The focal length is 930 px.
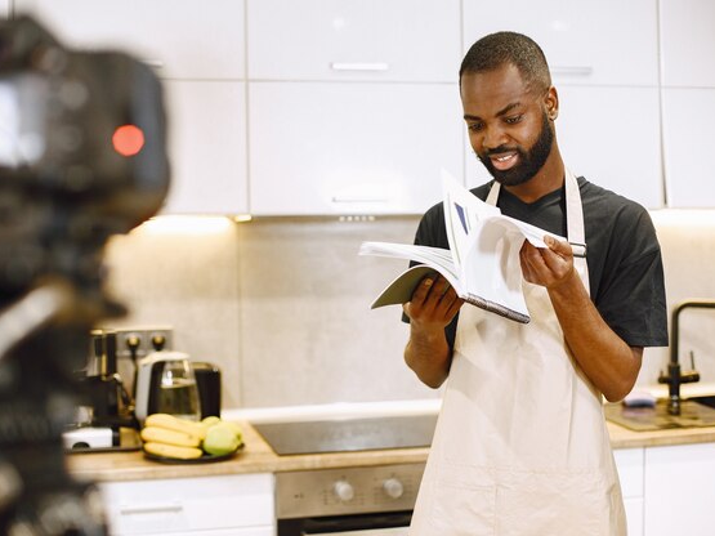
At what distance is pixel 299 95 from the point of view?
2.48 meters

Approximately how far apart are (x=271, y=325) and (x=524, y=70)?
1.49m

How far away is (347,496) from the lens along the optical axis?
2.22 metres

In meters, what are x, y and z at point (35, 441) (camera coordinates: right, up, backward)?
(-0.11, -0.06, -0.32)

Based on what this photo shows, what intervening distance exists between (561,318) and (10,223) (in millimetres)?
1234

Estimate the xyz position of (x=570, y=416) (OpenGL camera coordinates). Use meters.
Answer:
(0.35, -0.25, -1.54)

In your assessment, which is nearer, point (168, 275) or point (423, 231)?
point (423, 231)

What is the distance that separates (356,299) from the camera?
2871mm

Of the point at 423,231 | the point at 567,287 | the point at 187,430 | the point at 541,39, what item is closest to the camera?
the point at 567,287

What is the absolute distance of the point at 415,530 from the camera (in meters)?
1.60

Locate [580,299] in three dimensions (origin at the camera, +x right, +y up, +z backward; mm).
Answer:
(337, -48, -1412)

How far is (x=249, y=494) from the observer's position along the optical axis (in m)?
2.19

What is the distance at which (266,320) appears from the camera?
2811 millimetres

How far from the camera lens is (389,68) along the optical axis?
2.52 meters

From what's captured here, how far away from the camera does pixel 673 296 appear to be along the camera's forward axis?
3046mm

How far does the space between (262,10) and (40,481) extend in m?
2.27

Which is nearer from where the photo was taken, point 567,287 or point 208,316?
point 567,287

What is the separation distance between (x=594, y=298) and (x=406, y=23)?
1.22 metres

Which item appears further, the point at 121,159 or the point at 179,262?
the point at 179,262

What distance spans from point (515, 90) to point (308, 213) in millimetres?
1062

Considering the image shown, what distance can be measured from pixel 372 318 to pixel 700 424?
0.99 metres

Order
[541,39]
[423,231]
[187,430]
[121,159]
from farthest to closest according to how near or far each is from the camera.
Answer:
1. [541,39]
2. [187,430]
3. [423,231]
4. [121,159]

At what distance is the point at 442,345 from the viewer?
1.59 m
